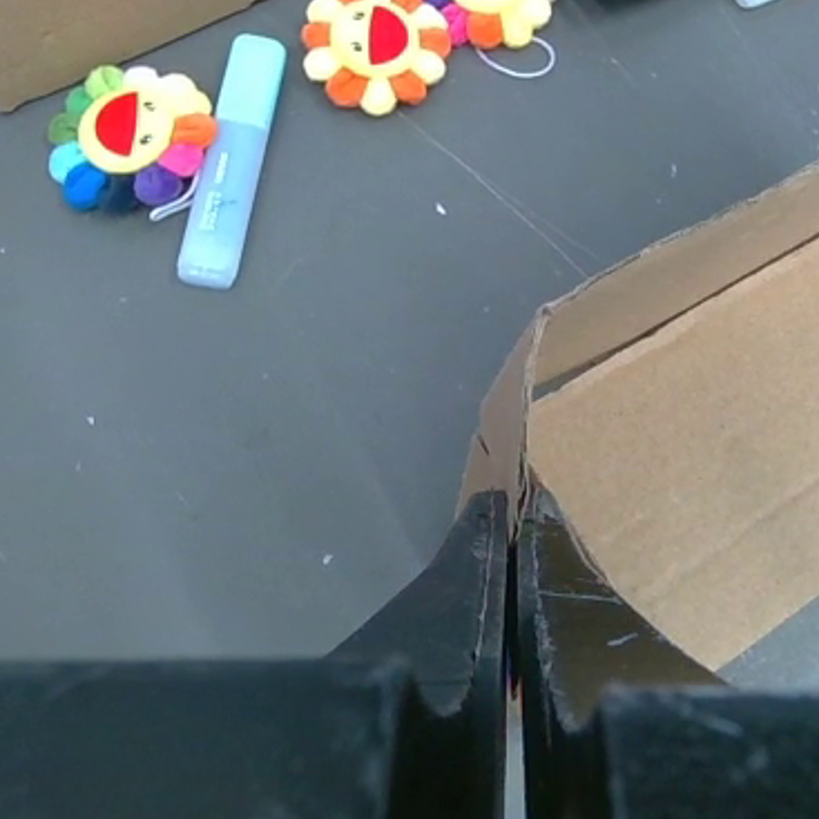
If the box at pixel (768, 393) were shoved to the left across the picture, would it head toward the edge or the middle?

the middle

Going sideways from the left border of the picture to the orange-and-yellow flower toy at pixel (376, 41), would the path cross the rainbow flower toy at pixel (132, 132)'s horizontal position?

yes

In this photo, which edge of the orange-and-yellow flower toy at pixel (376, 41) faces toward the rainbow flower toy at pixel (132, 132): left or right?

left

